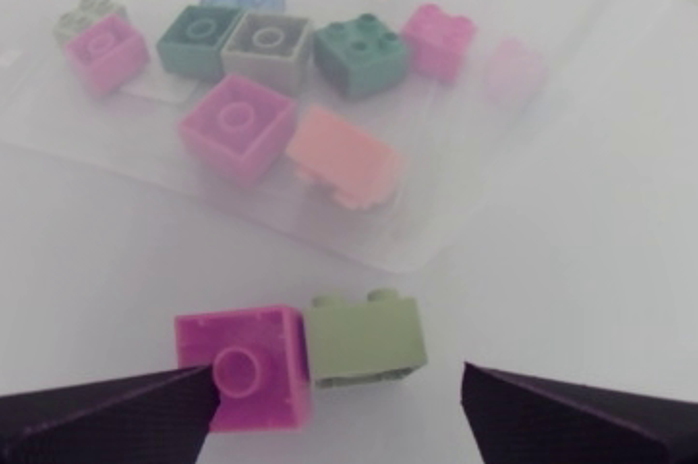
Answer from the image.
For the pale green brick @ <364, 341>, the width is 2cm.
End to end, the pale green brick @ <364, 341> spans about 3cm.
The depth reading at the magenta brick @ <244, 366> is 10cm.
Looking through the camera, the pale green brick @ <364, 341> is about 10cm away.
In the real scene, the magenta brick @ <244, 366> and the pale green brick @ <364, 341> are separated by 3cm, point to point.
